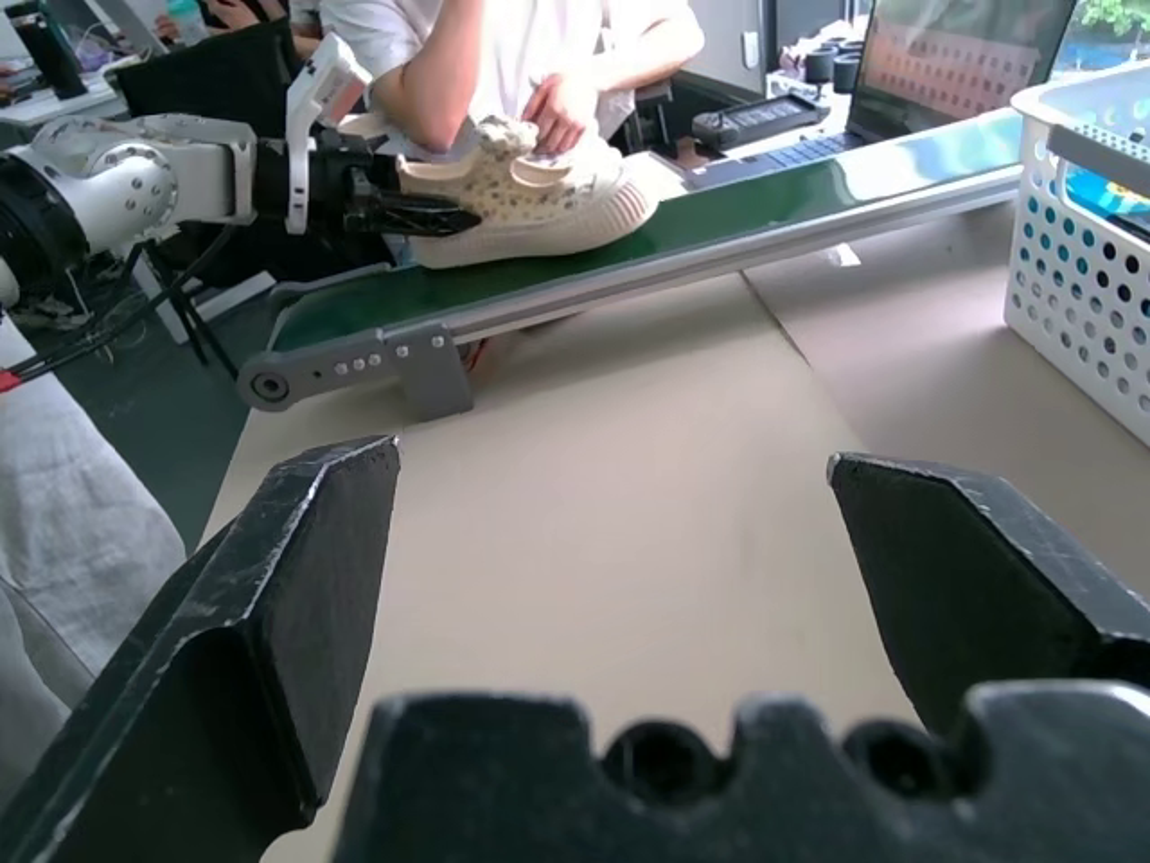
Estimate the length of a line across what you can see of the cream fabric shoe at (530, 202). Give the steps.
Real size ≈ 8.2 cm
Edge pixels: (521, 123), (536, 255)
Apparent size = √((536 − 521)² + (255 − 123)²) = 133 px
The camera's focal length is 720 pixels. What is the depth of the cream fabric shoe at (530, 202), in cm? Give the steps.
Depth = focal length × real size ÷ apparent size = 720 × 8.2 ÷ 133 = 44.4 cm
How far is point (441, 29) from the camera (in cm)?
82.1
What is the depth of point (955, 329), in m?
0.437
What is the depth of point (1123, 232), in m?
0.317
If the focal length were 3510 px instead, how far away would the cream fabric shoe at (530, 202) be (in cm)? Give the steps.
Depth = focal length × real size ÷ apparent size = 3510 × 8.2 ÷ 133 = 216.4 cm
